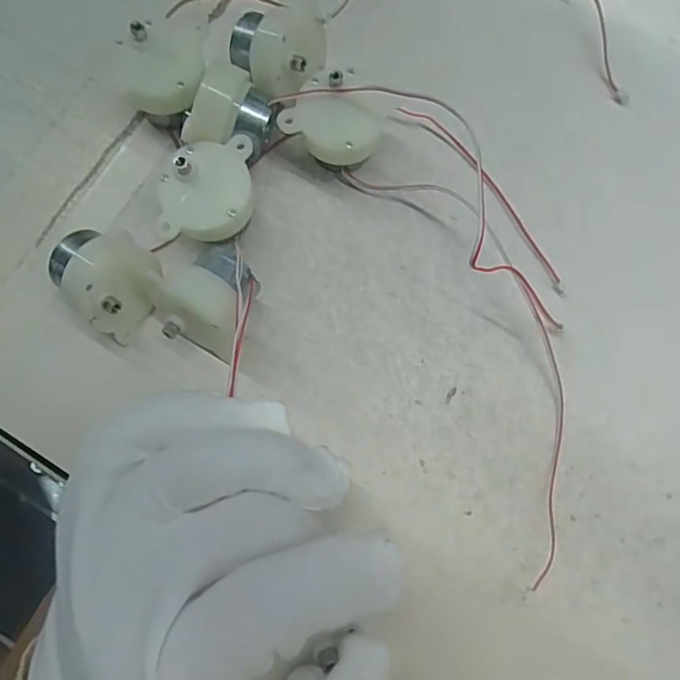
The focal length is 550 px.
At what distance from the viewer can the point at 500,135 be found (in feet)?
0.721

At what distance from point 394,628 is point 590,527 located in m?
0.076

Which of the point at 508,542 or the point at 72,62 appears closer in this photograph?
the point at 508,542

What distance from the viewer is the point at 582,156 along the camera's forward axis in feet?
0.720

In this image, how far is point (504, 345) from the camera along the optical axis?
206 millimetres

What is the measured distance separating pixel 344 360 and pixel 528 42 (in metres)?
0.151

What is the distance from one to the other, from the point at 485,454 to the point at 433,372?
3.4cm

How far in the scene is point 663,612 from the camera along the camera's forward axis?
188mm

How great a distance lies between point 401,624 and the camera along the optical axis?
0.601 feet

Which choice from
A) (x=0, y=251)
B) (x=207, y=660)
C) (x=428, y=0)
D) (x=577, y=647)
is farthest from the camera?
(x=428, y=0)

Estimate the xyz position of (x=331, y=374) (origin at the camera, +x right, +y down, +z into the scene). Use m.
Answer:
(-0.003, 0.013, 0.204)

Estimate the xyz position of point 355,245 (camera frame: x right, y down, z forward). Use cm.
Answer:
(0.6, -3.6, 21.3)

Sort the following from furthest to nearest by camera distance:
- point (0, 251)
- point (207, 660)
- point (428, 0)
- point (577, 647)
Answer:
point (428, 0) → point (0, 251) → point (577, 647) → point (207, 660)

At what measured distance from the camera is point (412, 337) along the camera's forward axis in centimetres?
20.6

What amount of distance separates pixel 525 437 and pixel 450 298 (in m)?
0.058

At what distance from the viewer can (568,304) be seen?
20.8 centimetres

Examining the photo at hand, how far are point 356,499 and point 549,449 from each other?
7.2 centimetres

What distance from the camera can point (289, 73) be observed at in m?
0.200

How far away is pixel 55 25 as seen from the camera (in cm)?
22.9

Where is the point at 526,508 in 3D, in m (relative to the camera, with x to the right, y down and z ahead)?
(0.066, 0.059, 0.195)

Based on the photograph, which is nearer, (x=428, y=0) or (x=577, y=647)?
(x=577, y=647)

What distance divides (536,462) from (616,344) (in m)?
0.054
